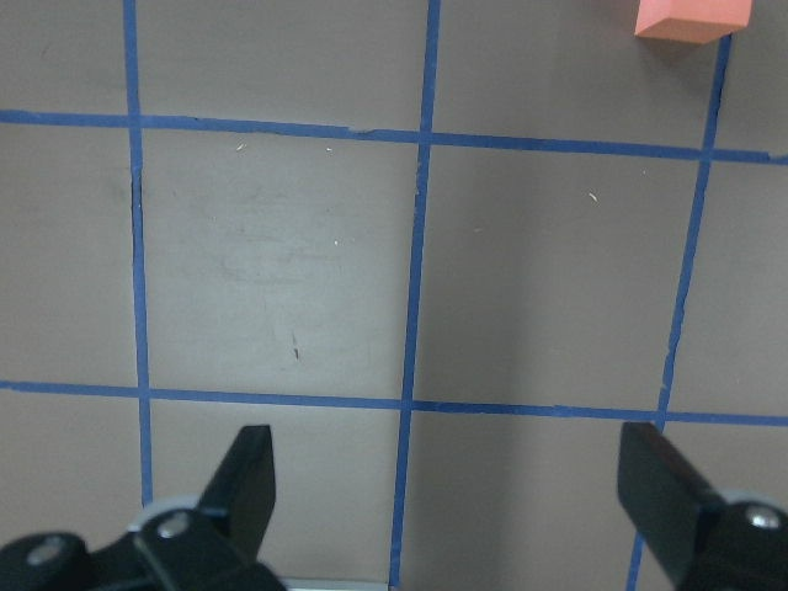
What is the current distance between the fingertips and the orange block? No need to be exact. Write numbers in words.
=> fifteen inches
